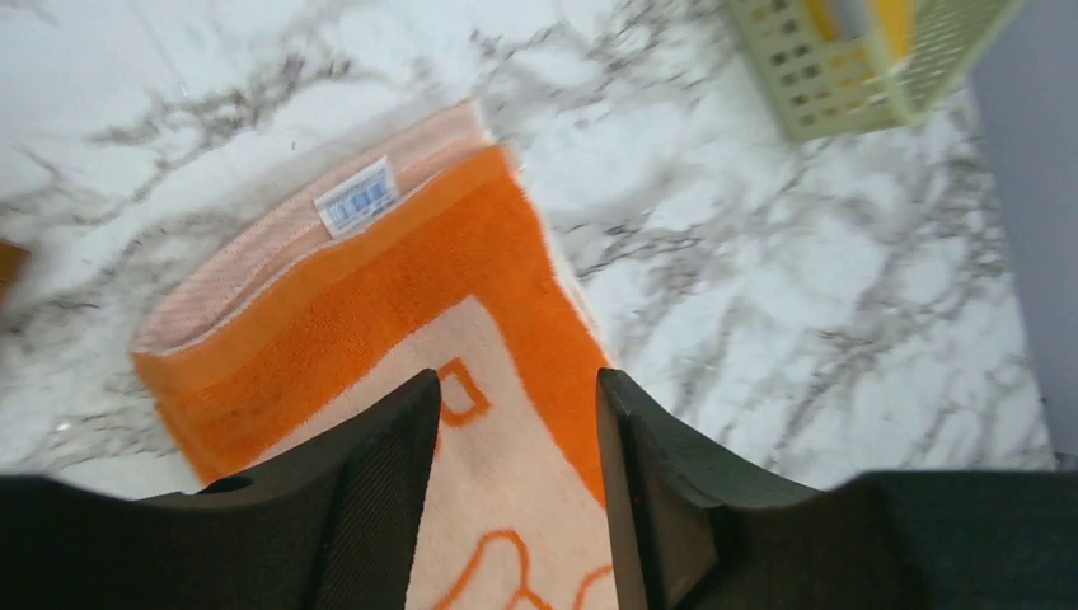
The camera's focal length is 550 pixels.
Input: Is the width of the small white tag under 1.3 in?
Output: Yes.
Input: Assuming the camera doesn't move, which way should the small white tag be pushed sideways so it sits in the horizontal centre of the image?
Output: right
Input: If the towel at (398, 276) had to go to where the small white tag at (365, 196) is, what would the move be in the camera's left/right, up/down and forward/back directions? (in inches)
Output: 0.5 to the left; 1.2 up; 0.2 back
